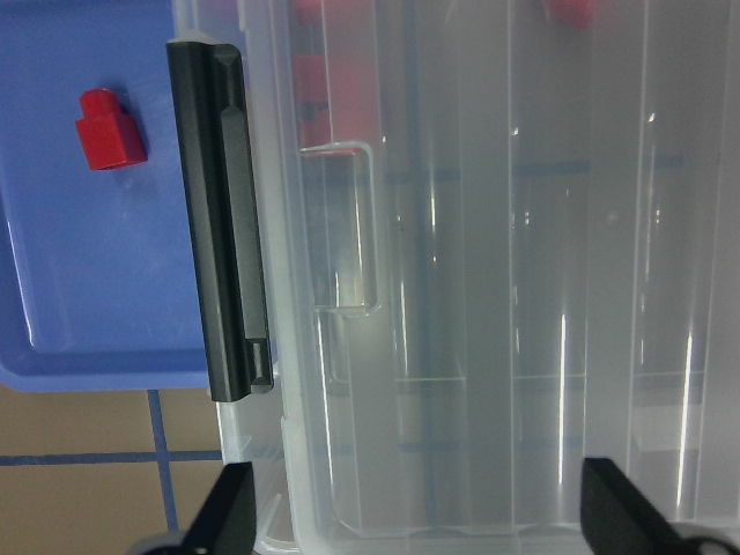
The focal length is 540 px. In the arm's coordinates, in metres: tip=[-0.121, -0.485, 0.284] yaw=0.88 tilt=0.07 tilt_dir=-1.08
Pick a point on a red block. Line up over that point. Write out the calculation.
Red block: pixel (106, 130)
Spot straight below the gripper: (399, 288)
Offset right in the picture: about -0.217 m
Offset up in the picture: about 0.131 m
Picture right, in the arm's axes = (cos(yaw), sin(yaw)) = (cos(0.88), sin(0.88)) = (0.637, 0.771)
Picture up, in the arm's axes = (-sin(yaw), cos(yaw)) = (-0.771, 0.637)
Move = offset right * picture right + offset up * picture up = -0.217 * (0.637, 0.771) + 0.131 * (-0.771, 0.637) = (-0.239, -0.084) m
Goal = tip + move = (-0.121, -0.485) + (-0.239, -0.084) = (-0.360, -0.569) m
Length of the move = sqrt((-0.239)^2 + (-0.084)^2) = 0.253 m
Already lined up (within 0.02 m)? 0.253 >= 0.02, so no
